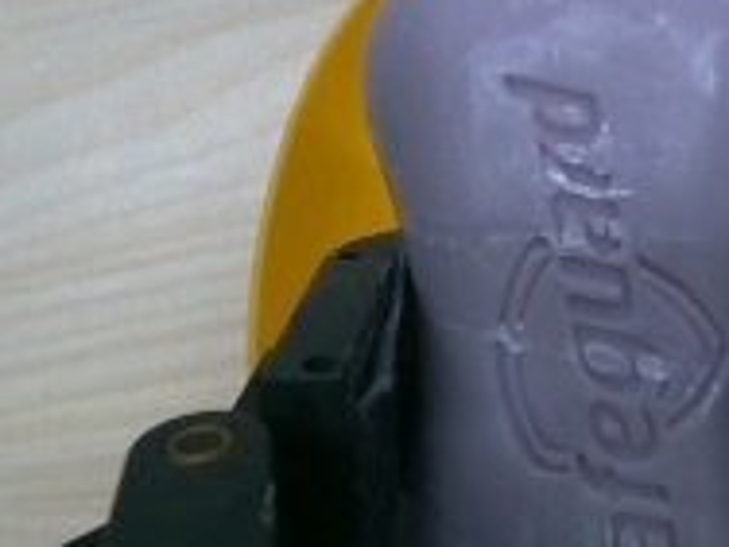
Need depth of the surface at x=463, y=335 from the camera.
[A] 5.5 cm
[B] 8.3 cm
B
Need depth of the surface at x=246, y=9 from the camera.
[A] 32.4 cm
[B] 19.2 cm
B
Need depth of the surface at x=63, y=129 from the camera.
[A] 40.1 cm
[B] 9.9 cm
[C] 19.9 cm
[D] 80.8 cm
C
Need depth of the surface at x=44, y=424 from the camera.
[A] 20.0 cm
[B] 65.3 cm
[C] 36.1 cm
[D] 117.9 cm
A
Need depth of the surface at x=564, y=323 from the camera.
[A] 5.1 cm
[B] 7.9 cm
B
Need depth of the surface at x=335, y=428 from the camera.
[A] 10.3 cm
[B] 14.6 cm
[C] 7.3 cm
C
